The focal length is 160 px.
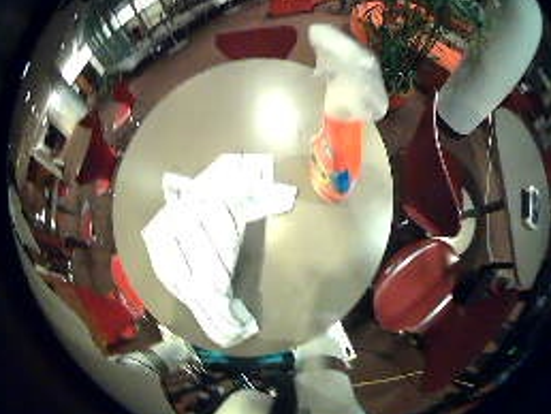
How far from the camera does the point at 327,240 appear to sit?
31.7 cm

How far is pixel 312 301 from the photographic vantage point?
30.5cm

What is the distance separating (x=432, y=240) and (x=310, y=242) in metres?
0.69

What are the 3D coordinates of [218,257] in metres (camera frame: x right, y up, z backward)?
(-0.092, -0.083, -0.260)

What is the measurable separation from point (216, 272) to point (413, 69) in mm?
1473

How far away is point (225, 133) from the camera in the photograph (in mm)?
420

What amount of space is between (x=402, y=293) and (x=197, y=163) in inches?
36.50

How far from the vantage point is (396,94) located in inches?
32.28

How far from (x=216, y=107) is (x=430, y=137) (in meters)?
0.70

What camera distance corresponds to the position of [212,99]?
468 millimetres

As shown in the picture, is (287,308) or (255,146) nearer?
(287,308)

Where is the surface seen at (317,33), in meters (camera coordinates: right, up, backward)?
(0.027, 0.133, -0.075)

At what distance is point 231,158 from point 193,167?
0.410 ft

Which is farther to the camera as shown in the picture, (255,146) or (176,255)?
(255,146)

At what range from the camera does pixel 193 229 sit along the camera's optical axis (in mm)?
270

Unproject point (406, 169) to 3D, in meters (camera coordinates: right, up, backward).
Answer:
(0.506, 0.123, -0.483)

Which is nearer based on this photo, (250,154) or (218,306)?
(218,306)

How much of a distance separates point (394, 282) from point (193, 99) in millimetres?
1111

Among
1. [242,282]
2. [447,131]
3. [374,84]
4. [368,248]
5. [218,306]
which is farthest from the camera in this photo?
[447,131]

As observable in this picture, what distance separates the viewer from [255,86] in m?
0.44

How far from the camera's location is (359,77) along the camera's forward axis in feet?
0.24

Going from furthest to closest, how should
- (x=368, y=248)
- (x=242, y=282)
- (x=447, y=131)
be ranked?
(x=447, y=131)
(x=242, y=282)
(x=368, y=248)

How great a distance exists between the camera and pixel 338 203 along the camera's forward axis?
12.72 inches
